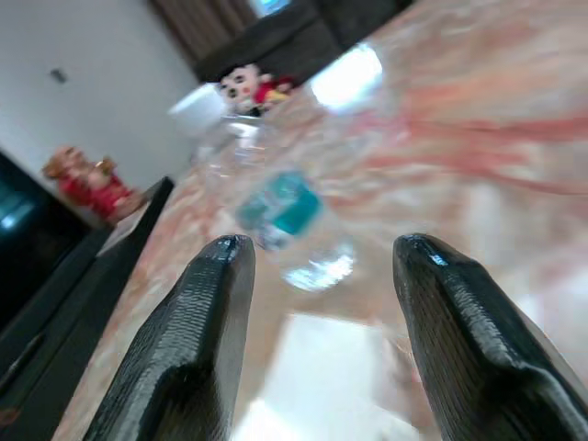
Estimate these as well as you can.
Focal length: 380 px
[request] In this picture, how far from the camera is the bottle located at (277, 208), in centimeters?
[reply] 21.0 cm
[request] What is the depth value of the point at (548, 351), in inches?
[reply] 2.3 in
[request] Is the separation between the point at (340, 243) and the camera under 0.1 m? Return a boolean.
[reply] false
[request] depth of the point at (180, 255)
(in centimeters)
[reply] 44.7 cm
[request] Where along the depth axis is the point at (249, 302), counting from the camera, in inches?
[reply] 3.9 in
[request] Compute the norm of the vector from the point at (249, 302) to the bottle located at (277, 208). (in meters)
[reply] 0.114 m
